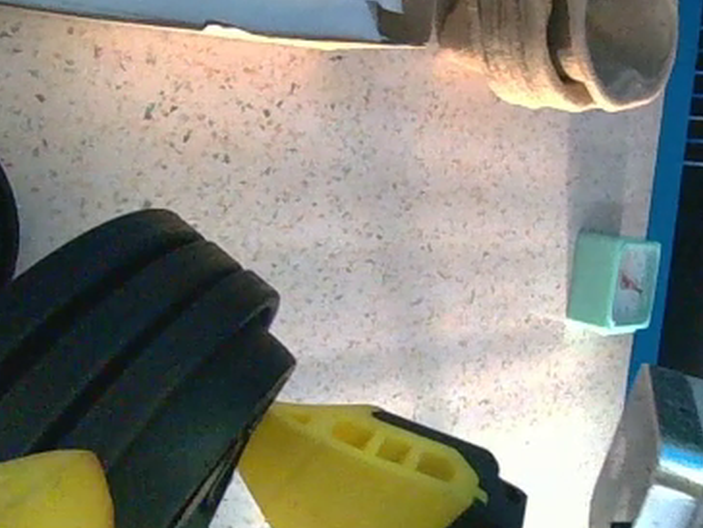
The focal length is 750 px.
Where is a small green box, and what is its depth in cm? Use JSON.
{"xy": [615, 281], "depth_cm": 46.5}
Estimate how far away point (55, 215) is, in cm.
23.4
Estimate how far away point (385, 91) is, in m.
0.338
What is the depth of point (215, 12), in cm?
22.1
